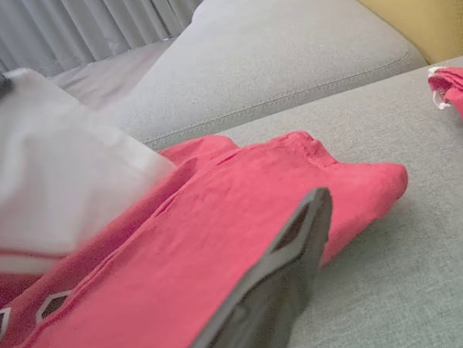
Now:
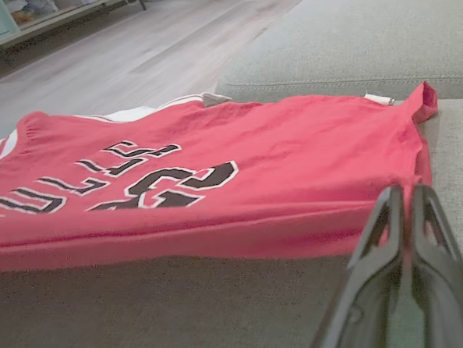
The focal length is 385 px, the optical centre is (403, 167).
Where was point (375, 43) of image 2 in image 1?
[245, 74]
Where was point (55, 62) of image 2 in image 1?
out of view
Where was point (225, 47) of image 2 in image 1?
hidden
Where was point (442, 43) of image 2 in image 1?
[309, 58]
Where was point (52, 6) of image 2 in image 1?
out of view
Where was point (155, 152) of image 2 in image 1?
hidden
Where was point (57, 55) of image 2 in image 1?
out of view
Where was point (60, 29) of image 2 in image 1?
out of view
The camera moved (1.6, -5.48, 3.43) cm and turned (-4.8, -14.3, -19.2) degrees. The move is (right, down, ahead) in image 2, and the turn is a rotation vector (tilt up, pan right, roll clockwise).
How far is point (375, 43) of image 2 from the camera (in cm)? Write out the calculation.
Same point in image 1: (245, 74)
Lens distortion: small
Corrected for the turn = (245, 74) rotated by (4.8, 14.3, 19.2) degrees = (387, 16)
Parallax in y = 16 - 43 = -27 px
Pixels from centre = 16 - 167 = -151 px
Depth = (focal length × move down - pixels from centre × move ahead) / parallax = (385 × (-5.48) - (-151) × 3.43) / (-27) = (-2109.8 - (-517.93)) / (-27) = -1591.87 / (-27) = 59.0 cm
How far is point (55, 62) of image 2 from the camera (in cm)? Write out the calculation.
Same point in image 1: out of view, so can't triangulate
Depth by eye ≈ 187.5 cm
